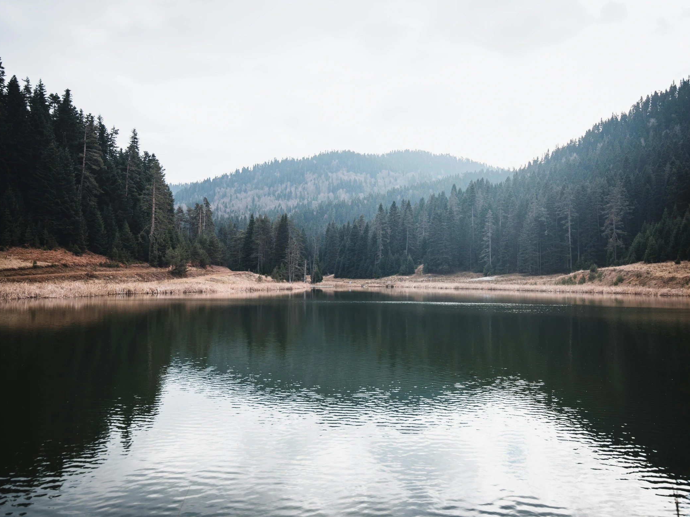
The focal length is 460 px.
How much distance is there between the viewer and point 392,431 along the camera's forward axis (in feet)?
36.7

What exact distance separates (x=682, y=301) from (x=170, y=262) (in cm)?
6492

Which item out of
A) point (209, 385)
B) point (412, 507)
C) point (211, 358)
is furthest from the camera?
point (211, 358)

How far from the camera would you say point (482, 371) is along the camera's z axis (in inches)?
680

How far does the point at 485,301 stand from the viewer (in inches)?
2048

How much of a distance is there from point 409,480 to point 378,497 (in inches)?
36.2

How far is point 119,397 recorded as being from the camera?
44.4 ft

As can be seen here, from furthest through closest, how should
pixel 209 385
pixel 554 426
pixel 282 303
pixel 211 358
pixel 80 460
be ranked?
pixel 282 303 > pixel 211 358 > pixel 209 385 > pixel 554 426 > pixel 80 460

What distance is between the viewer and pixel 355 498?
26.0ft

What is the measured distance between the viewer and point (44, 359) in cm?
1773

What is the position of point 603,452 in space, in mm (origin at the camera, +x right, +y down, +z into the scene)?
(5564, 4180, 9859)

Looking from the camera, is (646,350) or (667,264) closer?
(646,350)

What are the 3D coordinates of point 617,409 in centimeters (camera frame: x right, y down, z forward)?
(754, 419, 1268)

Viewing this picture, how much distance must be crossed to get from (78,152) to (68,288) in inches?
1329

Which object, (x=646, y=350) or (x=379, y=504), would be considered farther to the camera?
(x=646, y=350)

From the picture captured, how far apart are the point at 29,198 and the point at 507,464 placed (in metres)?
66.0

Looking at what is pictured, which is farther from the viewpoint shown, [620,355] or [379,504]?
[620,355]

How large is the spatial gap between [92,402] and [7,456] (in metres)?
3.58

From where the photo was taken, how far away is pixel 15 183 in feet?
194

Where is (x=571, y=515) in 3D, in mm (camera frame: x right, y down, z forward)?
(3648, 4155, 7396)

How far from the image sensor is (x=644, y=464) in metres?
9.23

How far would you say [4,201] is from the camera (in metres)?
51.1

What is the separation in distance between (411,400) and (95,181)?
7190 cm
